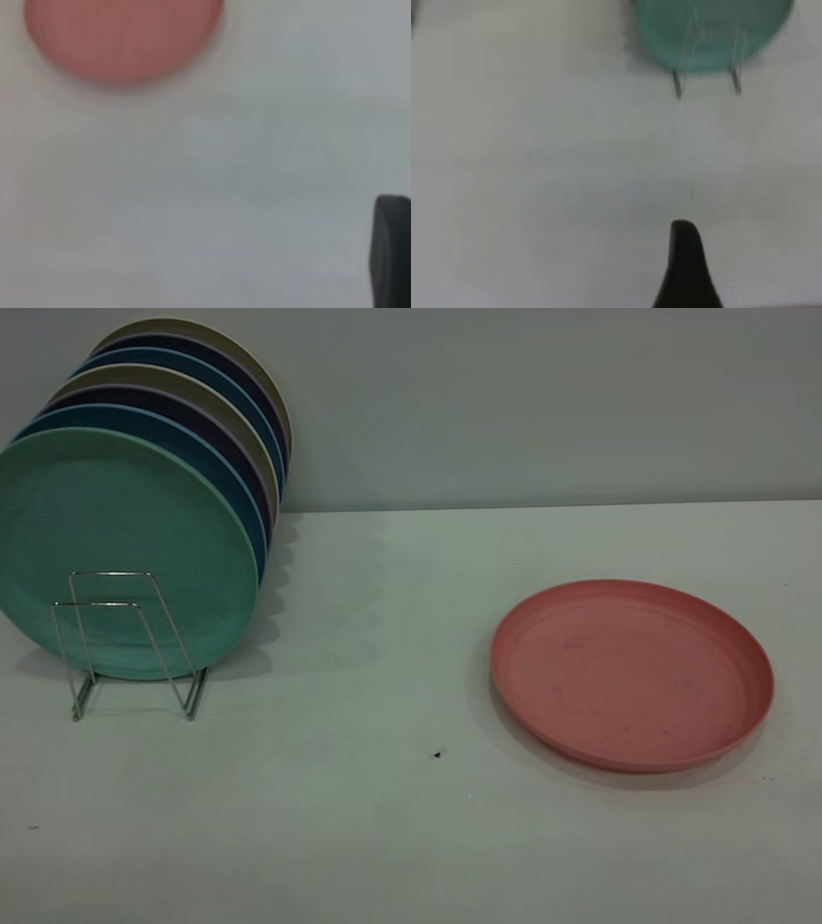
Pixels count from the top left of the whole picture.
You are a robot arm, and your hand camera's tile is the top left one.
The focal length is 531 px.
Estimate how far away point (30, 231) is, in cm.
44.7
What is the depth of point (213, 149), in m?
0.491
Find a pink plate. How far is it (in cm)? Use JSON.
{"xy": [123, 7], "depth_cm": 57.4}
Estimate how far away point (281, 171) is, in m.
0.481
